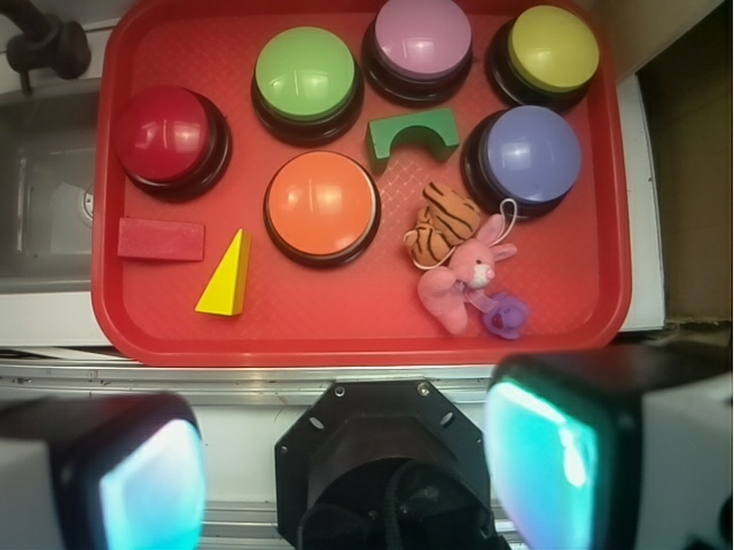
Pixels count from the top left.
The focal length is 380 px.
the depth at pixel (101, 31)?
0.296 meters
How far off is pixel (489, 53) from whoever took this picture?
0.289 meters
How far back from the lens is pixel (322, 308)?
0.286 meters
